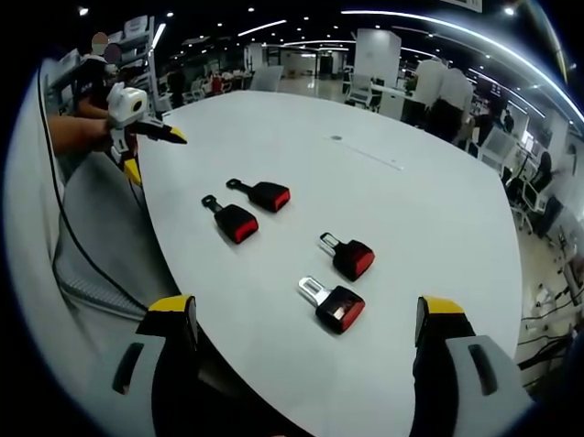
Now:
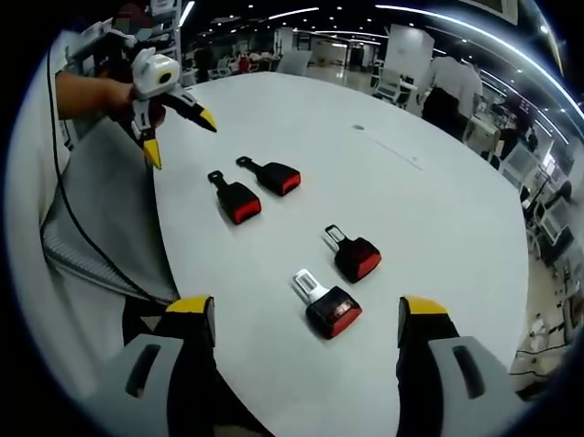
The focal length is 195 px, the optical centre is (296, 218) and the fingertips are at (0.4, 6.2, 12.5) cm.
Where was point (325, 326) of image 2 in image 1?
[336, 322]
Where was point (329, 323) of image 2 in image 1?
[339, 319]
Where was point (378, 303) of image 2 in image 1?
[378, 296]
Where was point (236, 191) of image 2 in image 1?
[232, 212]
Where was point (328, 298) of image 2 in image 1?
[334, 297]
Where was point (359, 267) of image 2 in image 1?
[356, 266]
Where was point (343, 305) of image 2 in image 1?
[348, 301]
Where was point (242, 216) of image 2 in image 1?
[242, 235]
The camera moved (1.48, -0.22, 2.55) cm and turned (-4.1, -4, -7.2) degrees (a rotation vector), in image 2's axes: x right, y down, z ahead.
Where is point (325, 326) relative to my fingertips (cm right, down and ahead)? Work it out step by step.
In image 1: (336, 322)
Lens distortion: large, but it mostly cancels out here
Corrected for the turn = (336, 322) rotated by (4.1, 4, 7.2) degrees = (336, 311)
Parallax in y = 311 - 326 = -15 px
Pixels from centre = 311 - 218 = 93 px
Depth = (focal length * move down - pixels from centre * move ahead) / parallax = (195 * (-0.22) - 93 * 2.55) / (-15) = (-42.9 - 237.15) / (-15) = -280.05 / (-15) = 18.7 cm
Right of the camera: about 3.2 cm
Down from the camera: about 11.7 cm
From the fingertips = (right, down, depth) - fingertips = (3.2, 11.7, 18.7) - (0.4, 6.2, 12.5) = (2.8, 5.5, 6.2) cm
Between the fingers? no
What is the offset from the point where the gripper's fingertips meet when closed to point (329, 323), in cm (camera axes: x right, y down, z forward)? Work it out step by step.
In image 1: (339, 319)
Lens distortion: large, but it mostly cancels out here
Corrected for the turn = (339, 319) rotated by (4.1, 4, 7.2) degrees = (340, 309)
Parallax in y = 309 - 323 = -14 px
Pixels from centre = 309 - 218 = 91 px
Depth = (focal length * move down - pixels from centre * move ahead) / parallax = (195 * (-0.22) - 91 * 2.55) / (-14) = (-42.9 - 232.05) / (-14) = -274.95 / (-14) = 19.6 cm
Right of the camera: about 3.7 cm
Down from the camera: about 11.9 cm
From the fingertips = (right, down, depth) - fingertips = (3.7, 11.9, 19.6) - (0.4, 6.2, 12.5) = (3.3, 5.7, 7.1) cm
Between the fingers? no
